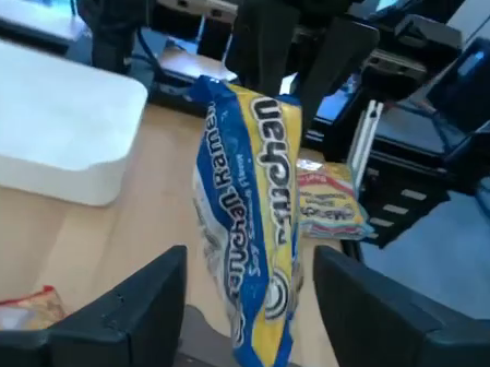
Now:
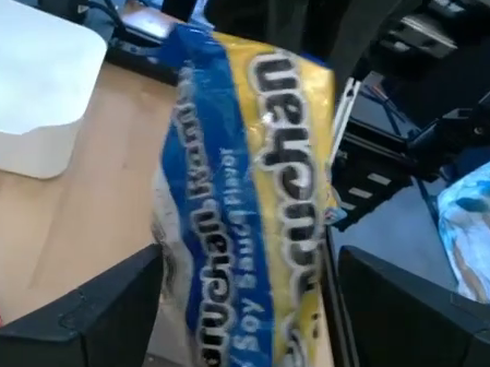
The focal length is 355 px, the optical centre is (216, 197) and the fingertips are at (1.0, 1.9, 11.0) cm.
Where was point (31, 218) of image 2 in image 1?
[90, 239]
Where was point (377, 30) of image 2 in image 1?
[341, 70]
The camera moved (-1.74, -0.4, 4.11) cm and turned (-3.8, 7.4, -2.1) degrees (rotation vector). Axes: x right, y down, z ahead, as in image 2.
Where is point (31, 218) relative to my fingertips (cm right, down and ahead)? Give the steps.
Same point in image 1: (90, 239)
Lens distortion: small
Without the rotation = (90, 239) rotated by (3.8, -7.4, 2.1) degrees = (35, 211)
Shift in y = 211 - 218 = -7 px, too small to triangulate
Estimated depth ≈ 29.8 cm
Right of the camera ≈ -15.7 cm
Down from the camera ≈ 1.9 cm
From the fingertips = (right, down, depth) - fingertips = (-15.7, 1.9, 29.8) - (1.0, 1.9, 11.0) = (-16.7, 0.0, 18.8) cm
Would the fingertips close on that exact spot? no
